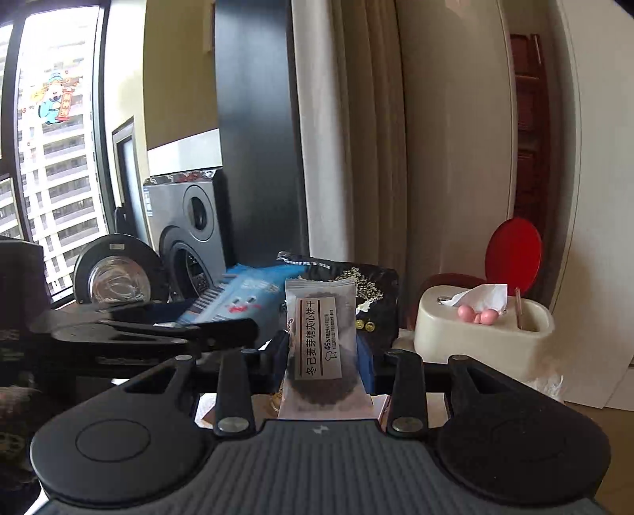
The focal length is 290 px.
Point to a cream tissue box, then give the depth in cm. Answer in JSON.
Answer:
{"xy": [484, 333], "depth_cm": 38.1}

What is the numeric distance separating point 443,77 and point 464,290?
1.810 feet

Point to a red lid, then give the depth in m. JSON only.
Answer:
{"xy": [513, 254], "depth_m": 0.588}

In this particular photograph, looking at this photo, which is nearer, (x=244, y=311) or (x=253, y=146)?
(x=244, y=311)

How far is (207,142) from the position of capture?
32.23 inches

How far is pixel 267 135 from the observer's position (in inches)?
23.58

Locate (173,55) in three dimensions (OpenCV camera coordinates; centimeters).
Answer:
(-70.7, -101.7, 100.8)

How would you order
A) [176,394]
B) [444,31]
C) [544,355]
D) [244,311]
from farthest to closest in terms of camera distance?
1. [444,31]
2. [544,355]
3. [244,311]
4. [176,394]

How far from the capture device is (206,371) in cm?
8.5

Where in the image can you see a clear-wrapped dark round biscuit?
[319,349]

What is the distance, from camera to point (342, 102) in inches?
18.23

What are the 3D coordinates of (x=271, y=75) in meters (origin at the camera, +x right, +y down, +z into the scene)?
(-0.107, -0.407, 0.526)

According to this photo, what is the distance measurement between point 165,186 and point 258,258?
51.6 cm

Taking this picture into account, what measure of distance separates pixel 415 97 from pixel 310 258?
1.723 feet

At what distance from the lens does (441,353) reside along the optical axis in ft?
1.41

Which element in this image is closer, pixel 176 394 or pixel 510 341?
pixel 176 394

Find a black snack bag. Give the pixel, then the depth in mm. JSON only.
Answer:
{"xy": [369, 289], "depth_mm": 485}

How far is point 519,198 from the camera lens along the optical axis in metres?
0.95

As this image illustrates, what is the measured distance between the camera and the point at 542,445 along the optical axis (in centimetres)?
3.9

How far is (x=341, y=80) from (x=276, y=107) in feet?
0.54

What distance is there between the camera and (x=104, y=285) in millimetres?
1063
